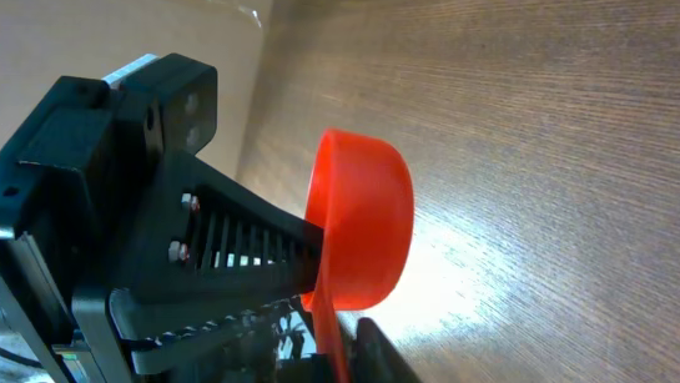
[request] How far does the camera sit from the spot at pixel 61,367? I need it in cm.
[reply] 11.9 cm
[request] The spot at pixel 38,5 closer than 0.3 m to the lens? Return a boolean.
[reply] false
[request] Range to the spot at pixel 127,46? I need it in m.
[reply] 0.683 m
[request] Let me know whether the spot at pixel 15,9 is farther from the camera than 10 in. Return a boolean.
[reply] true
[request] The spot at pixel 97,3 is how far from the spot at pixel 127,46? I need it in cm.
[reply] 7.9 cm
